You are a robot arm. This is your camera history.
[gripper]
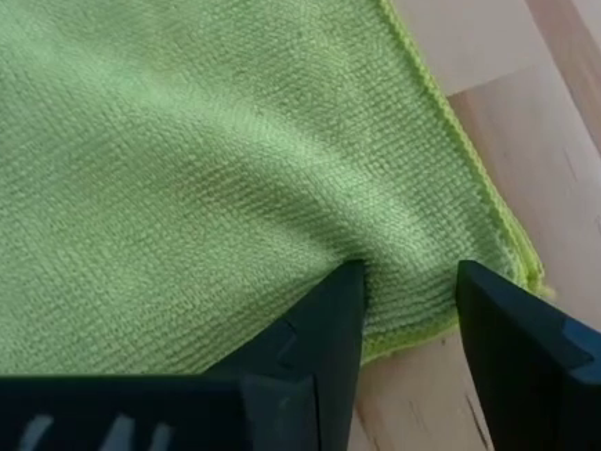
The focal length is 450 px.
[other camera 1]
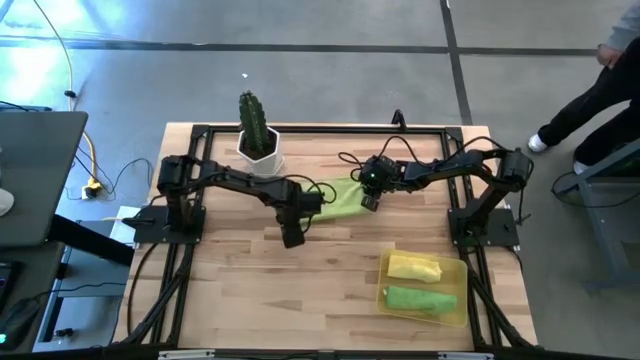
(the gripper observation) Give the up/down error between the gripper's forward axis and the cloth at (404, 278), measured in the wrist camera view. It's 0.003 m up.
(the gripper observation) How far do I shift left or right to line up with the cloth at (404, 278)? 0.002 m left to line up with the cloth at (404, 278).
